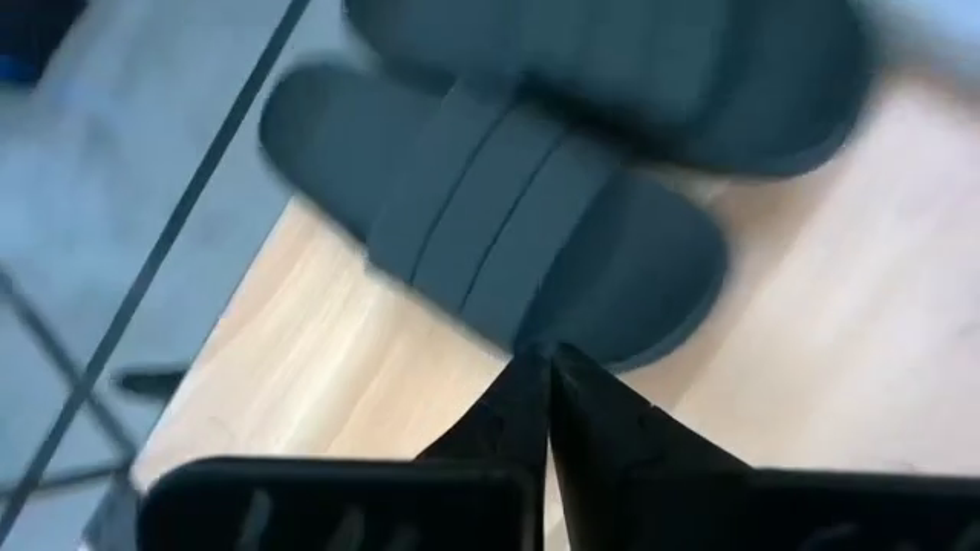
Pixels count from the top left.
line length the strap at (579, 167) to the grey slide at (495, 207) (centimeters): 3.5
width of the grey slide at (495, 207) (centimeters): 8.7
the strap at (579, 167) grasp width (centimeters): 2.3
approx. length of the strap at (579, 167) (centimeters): 8.6
